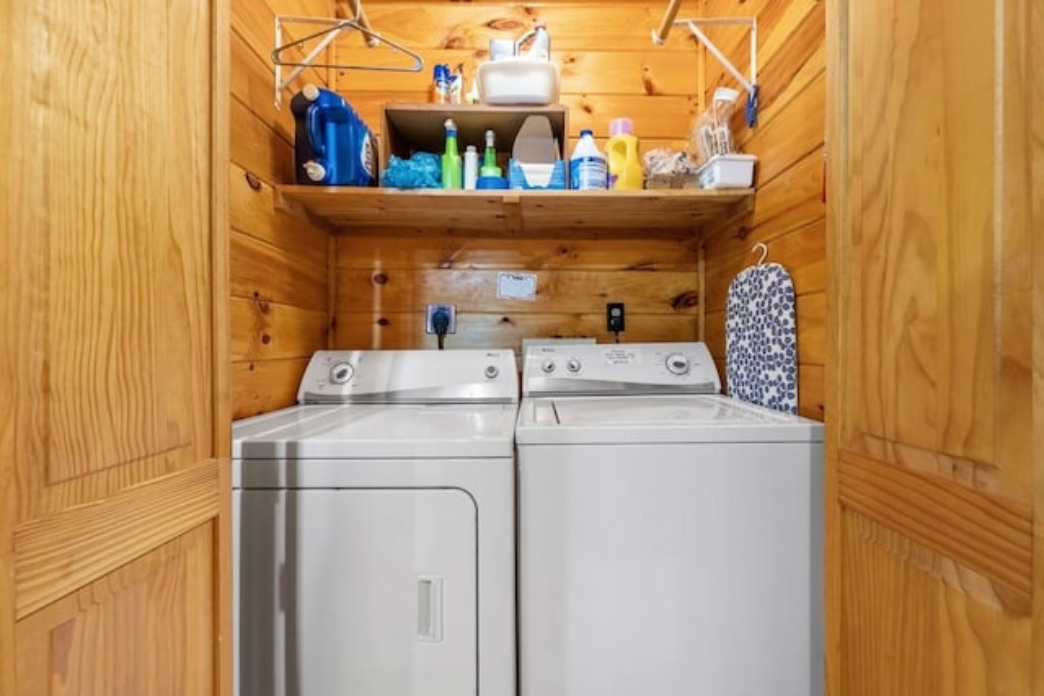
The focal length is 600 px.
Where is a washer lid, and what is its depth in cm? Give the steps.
Location: (659, 421)
Opposite edges: (519, 418), (819, 424)
Apparent size = √((819 - 519)² + (424 - 418)²) = 300 px
True size ≈ 64.2 cm
Depth = focal length × true size / apparent size = 600 × 64.2 / 300 = 128.4 cm
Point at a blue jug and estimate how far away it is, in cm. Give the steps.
Location: (330, 140)
Opposite edges: (304, 88), (353, 185)
Apparent size = √((353 - 304)² + (185 - 88)²) = 109 px
True size ≈ 29.2 cm
Depth = focal length × true size / apparent size = 600 × 29.2 / 109 = 160.7 cm
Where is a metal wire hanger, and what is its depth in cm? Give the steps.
Location: (325, 44)
Opposite edges: (273, 51), (418, 54)
Apparent size = √((418 - 273)² + (54 - 51)²) = 145 px
True size ≈ 38.6 cm
Depth = focal length × true size / apparent size = 600 × 38.6 / 145 = 159.7 cm
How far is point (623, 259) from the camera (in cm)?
205.5
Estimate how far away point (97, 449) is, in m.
0.76
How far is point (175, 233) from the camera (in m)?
0.86
